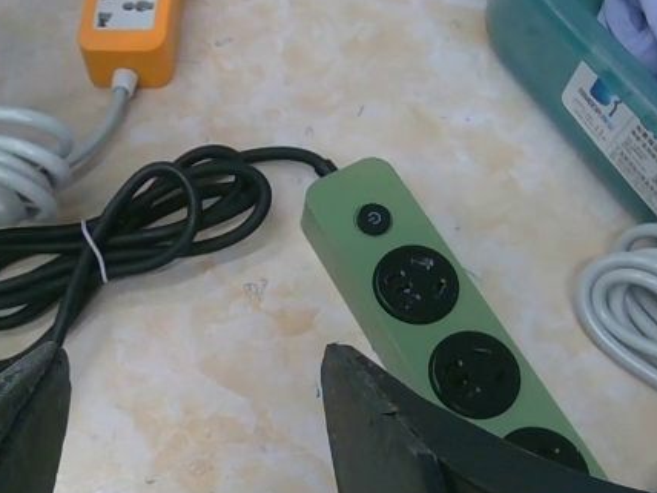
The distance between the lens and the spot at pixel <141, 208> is three hundred twelve millimetres.
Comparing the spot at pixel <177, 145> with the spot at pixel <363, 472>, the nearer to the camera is the spot at pixel <363, 472>.
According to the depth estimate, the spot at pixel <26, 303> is two hundred ninety-four millimetres from the camera.
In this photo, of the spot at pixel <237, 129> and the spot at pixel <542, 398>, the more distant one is the spot at pixel <237, 129>.
